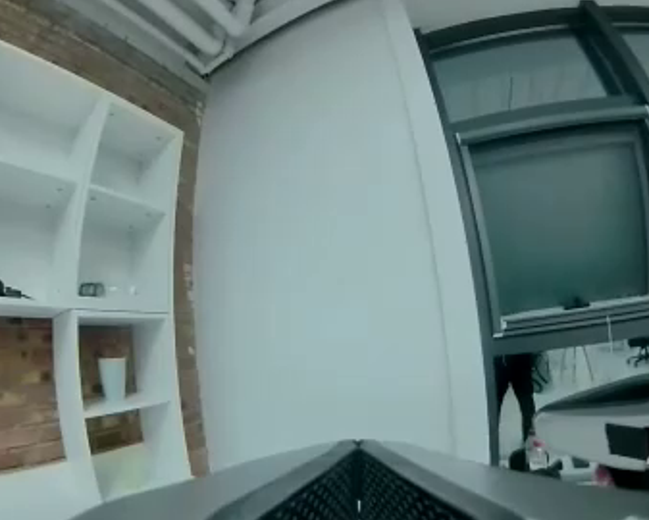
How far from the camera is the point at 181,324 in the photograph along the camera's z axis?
1.227 meters

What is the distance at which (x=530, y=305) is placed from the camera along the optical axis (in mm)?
926

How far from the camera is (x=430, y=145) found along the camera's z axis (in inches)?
34.80

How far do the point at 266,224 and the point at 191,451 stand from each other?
103.2cm

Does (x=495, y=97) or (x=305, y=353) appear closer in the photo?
(x=305, y=353)

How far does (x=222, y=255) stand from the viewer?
1255 mm

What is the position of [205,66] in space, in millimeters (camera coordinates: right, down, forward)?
(-636, -1020, 1394)

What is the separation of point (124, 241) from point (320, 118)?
2.868ft

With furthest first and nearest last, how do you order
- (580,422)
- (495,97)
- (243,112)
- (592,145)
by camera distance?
1. (243,112)
2. (495,97)
3. (592,145)
4. (580,422)

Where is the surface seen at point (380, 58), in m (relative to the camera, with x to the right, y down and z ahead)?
(0.200, -0.820, 1.070)

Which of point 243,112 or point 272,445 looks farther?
point 243,112

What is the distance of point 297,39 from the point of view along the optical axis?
1339 mm

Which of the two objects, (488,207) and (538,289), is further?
(488,207)

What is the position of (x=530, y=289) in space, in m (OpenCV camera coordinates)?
(0.780, 0.093, 0.937)

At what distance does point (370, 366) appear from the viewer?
2.777 feet

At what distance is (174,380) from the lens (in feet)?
2.632

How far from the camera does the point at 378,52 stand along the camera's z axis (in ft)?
3.549

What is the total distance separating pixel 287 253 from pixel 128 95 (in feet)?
3.539

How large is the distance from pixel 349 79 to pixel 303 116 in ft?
0.780

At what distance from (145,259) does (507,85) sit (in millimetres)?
1679

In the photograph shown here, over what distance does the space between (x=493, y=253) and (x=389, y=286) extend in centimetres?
49.5

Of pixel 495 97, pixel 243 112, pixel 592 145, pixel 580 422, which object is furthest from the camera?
pixel 243 112

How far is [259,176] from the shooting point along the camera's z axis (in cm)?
123.5
